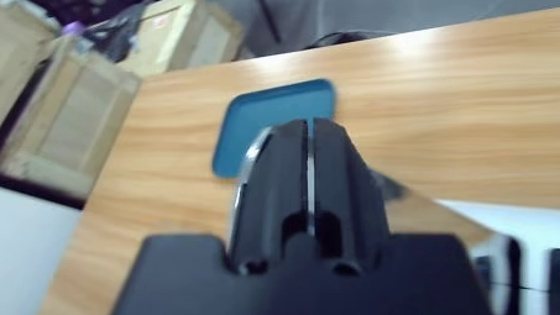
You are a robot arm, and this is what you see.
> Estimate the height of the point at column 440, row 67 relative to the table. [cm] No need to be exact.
0
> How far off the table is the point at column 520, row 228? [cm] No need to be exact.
21
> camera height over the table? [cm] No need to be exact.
43
